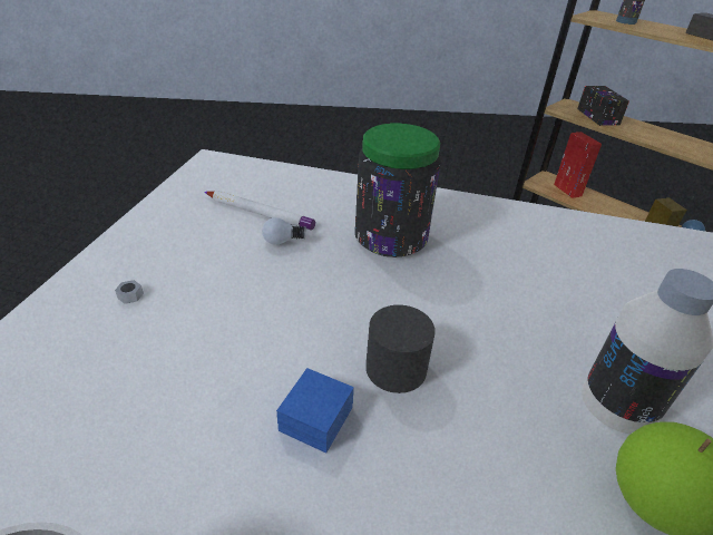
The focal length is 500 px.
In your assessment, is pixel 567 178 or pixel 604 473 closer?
pixel 604 473

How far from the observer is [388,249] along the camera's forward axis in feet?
1.653

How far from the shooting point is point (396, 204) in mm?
470

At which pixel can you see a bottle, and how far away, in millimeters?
(651,352), 318 millimeters

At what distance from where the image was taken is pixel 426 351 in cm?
36.2

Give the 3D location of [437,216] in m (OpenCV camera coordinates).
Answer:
(0.095, -0.060, 0.583)

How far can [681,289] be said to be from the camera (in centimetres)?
30.4

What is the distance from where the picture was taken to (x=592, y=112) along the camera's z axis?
4.584 feet

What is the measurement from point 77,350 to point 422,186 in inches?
12.91

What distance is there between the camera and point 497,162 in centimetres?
230.0

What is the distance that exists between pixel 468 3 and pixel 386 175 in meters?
2.373

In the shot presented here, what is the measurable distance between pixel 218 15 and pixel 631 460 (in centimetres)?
270.8

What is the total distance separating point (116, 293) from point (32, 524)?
0.264m

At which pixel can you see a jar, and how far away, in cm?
(396, 188), 46.0 cm

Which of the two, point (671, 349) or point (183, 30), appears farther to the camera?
point (183, 30)

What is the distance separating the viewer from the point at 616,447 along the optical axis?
35.4 cm

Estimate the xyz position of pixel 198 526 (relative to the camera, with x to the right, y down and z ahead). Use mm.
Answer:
(-95, 156, 299)

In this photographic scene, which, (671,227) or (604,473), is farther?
(671,227)

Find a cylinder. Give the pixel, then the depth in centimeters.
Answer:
(399, 348), 35.6 centimeters

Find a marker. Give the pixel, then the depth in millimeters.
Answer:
[262, 208], 559 millimeters

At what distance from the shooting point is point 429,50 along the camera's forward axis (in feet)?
8.422
